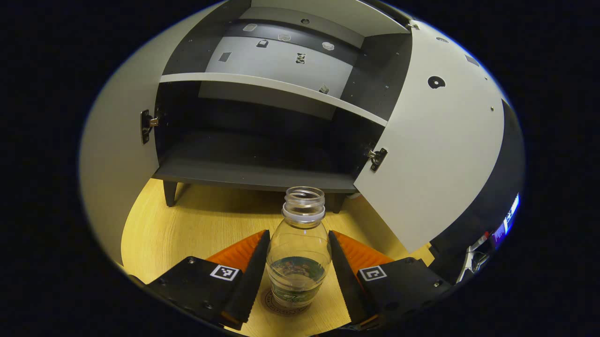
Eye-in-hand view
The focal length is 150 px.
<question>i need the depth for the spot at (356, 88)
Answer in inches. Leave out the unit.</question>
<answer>14.7</answer>
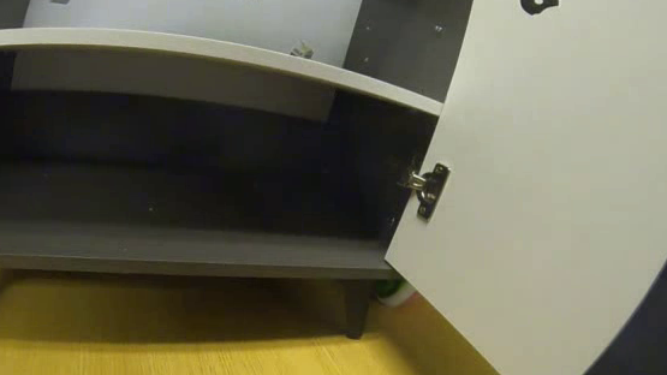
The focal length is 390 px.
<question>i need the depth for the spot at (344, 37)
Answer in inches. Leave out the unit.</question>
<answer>21.8</answer>
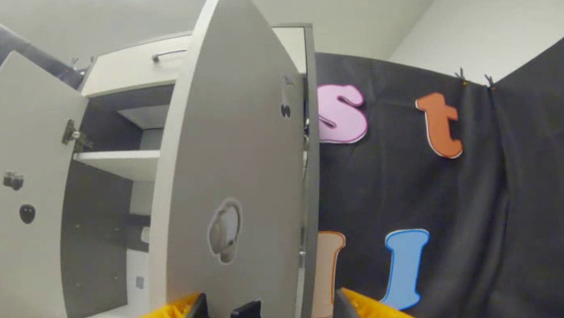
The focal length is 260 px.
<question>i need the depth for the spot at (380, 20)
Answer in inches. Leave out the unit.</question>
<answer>68.3</answer>
